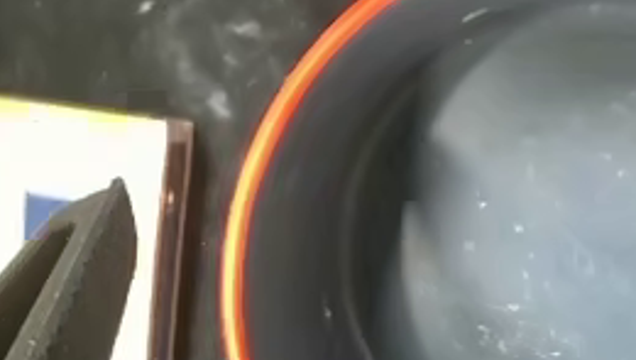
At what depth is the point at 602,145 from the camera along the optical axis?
0.199 metres

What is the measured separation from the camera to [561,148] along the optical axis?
20.2cm

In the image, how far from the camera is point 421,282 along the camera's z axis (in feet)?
0.702

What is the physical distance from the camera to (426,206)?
0.698ft

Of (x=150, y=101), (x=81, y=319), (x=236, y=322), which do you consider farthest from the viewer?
(x=150, y=101)

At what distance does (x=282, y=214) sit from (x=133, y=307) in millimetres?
71

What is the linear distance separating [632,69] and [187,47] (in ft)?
0.391

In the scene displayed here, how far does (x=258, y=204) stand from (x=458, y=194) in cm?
7.0

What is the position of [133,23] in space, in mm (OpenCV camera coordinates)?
(-52, -44, 234)

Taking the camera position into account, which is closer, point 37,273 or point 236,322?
point 37,273

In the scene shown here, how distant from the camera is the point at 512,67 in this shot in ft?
0.672

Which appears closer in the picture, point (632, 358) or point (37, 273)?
point (37, 273)

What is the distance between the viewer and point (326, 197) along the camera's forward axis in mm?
208

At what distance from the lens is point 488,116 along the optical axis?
207 millimetres

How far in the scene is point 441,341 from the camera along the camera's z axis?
21.3 centimetres

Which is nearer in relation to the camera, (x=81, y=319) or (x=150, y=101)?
(x=81, y=319)

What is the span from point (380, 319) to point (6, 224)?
11.0cm

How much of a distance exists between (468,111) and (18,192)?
127 millimetres

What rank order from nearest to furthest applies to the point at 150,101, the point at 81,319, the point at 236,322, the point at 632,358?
the point at 81,319
the point at 236,322
the point at 632,358
the point at 150,101

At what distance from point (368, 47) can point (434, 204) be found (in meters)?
0.063

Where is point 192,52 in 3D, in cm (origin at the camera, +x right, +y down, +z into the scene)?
(-3.5, -3.5, 22.9)

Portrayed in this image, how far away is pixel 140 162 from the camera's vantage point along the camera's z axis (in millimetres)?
219

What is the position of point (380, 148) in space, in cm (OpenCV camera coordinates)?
(1.7, -0.8, 21.5)
